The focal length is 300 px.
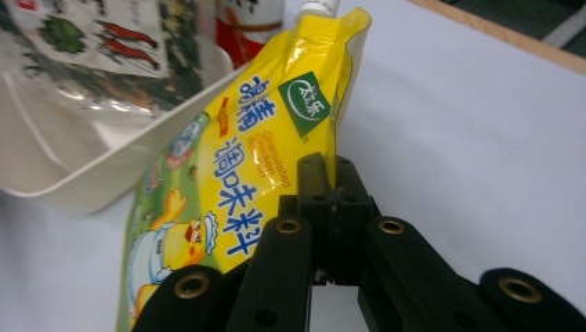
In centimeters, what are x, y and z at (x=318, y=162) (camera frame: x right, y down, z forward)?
(0.9, -0.1, 10.0)

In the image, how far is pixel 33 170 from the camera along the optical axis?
0.22m

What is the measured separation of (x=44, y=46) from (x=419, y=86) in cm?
29.8

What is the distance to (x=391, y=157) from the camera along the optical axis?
0.769 ft

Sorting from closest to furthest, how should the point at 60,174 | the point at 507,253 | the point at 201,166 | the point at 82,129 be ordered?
the point at 201,166 < the point at 507,253 < the point at 60,174 < the point at 82,129

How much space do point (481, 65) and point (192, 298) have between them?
0.32m

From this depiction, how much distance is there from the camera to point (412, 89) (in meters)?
0.27

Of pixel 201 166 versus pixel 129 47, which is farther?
pixel 129 47

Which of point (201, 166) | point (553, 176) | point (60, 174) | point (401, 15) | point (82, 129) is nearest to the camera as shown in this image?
point (201, 166)

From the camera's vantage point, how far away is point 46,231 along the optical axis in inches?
8.92

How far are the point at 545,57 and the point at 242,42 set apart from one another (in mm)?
281

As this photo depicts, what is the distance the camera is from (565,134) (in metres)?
0.23

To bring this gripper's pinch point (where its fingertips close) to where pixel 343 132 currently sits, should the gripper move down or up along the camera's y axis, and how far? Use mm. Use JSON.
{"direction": "up", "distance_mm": 37}

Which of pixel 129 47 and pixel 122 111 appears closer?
pixel 129 47

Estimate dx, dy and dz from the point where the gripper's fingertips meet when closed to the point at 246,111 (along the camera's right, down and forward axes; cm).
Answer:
(-3.1, -3.5, 3.4)

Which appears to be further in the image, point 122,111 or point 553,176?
point 122,111

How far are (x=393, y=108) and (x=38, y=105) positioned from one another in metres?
0.30

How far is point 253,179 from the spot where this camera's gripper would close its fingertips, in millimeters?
24

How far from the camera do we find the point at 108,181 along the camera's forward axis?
0.21 metres

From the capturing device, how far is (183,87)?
8.98 inches

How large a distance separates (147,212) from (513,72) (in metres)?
0.32

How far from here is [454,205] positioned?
0.21m

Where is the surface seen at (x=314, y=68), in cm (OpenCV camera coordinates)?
(1.0, -4.2, 12.8)

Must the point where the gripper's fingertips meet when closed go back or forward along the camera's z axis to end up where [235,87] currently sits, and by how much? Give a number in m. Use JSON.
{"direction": "forward", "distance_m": 0.056}

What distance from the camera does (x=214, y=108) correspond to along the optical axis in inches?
6.70

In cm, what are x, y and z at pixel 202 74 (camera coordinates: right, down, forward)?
(-6.6, -6.9, 22.3)

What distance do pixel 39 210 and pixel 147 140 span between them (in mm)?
117
